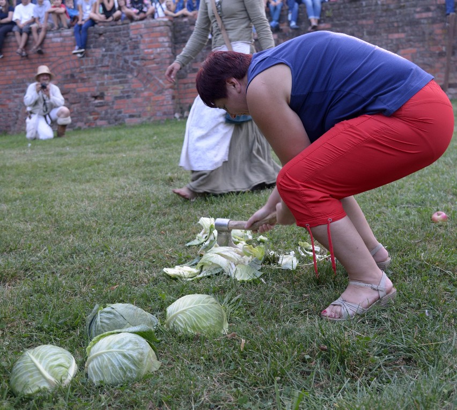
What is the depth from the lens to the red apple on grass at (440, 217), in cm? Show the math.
Opposite edges: (431, 217), (447, 217)
Physical size parallel to the image plane ≈ 11.7 cm
Apparent size = 447 - 431 = 16 px
Focal length ≈ 480 px
Depth = focal length * physical size / apparent size = 480 * 11.7 / 16 = 351.0 cm
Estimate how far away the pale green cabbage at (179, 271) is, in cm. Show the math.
Opposite edges: (162, 270), (199, 273)
Physical size parallel to the image plane ≈ 21.8 cm
Apparent size = sqrt((199 - 162)^2 + (273 - 270)^2) = 37 px
Depth = focal length * physical size / apparent size = 480 * 21.8 / 37 = 282.8 cm
